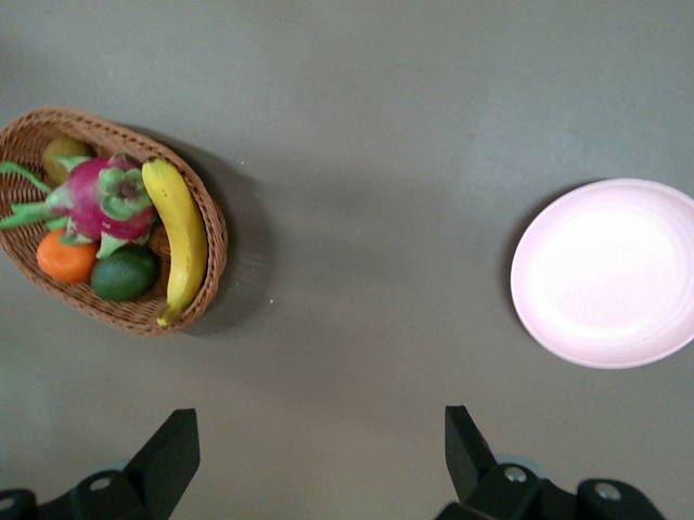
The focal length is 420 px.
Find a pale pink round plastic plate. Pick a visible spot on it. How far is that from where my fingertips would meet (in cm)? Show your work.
Where the fingertips would meet: at (321, 414), depth ≈ 16.4 cm
Pale pink round plastic plate: at (603, 268), depth ≈ 43.7 cm
Ahead = object depth - fingertip depth = 43.7 - 16.4 = 27.3 cm
Right of the fingertips ≈ 27.7 cm
Down from the fingertips ≈ -5.3 cm
Distance = √(ahead² + right² + down²) = √(27.3² + 27.7² + (-5.3)²) = 39.3 cm
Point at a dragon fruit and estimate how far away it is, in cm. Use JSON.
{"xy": [102, 205], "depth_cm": 43.8}
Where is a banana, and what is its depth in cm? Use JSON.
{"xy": [165, 184], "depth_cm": 43.6}
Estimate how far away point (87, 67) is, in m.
0.544
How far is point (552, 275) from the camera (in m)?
0.449
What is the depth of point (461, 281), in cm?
48.6
